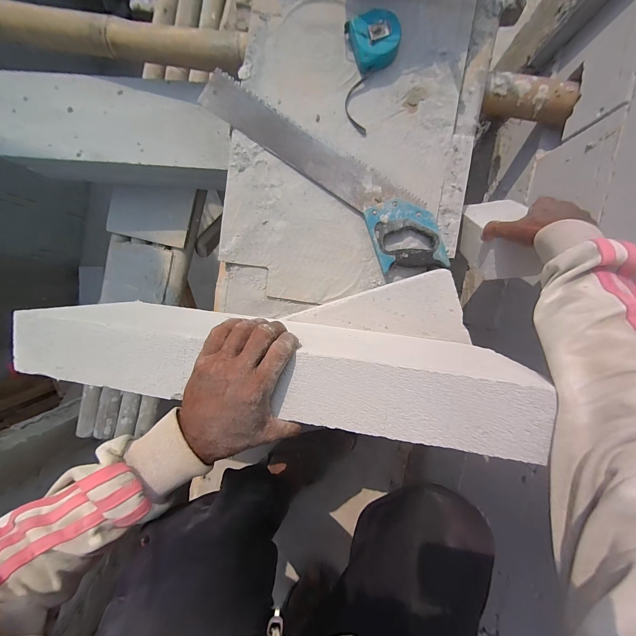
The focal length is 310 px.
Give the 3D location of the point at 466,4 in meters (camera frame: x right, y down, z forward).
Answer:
(0.250, -0.532, 0.521)

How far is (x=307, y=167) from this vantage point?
54.4cm

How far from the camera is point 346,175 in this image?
0.541m

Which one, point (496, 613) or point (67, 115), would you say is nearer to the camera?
point (496, 613)

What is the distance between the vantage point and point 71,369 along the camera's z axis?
34.5cm

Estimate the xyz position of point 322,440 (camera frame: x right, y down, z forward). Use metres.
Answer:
(0.007, 0.229, 0.576)

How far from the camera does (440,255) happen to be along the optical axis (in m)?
0.530

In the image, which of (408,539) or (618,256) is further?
(408,539)

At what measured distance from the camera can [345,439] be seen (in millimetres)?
583

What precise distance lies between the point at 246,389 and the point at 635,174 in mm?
605

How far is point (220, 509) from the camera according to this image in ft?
0.805

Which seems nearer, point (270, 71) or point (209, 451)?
point (209, 451)

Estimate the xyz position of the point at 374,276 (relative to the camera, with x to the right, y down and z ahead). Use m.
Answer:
(0.101, -0.076, 0.564)

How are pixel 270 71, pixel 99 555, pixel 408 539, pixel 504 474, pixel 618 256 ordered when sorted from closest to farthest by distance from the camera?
1. pixel 99 555
2. pixel 618 256
3. pixel 408 539
4. pixel 270 71
5. pixel 504 474

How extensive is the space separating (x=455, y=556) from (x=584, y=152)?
665 millimetres

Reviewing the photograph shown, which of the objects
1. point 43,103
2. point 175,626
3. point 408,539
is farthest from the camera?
point 43,103

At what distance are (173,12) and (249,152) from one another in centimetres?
77.9

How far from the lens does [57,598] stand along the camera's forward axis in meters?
0.249

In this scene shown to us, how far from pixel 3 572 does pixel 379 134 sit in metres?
0.700

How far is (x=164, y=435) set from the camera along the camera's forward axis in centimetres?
28.2

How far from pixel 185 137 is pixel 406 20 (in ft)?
1.766

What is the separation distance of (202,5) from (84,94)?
0.484 metres

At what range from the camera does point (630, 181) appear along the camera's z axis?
456 mm
